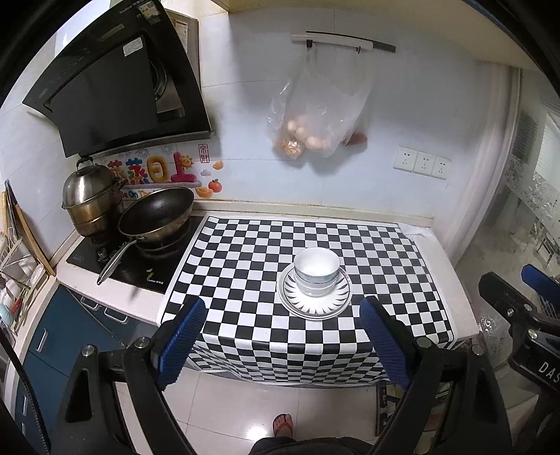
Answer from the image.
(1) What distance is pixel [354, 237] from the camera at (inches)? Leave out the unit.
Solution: 31.0
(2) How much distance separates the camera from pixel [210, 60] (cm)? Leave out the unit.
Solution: 51.5
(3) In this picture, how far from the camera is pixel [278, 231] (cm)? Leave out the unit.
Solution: 81.3
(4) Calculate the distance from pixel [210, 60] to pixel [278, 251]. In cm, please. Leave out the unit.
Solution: 72.6
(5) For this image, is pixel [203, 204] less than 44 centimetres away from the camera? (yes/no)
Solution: no
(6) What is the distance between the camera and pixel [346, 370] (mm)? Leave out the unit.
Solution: 554
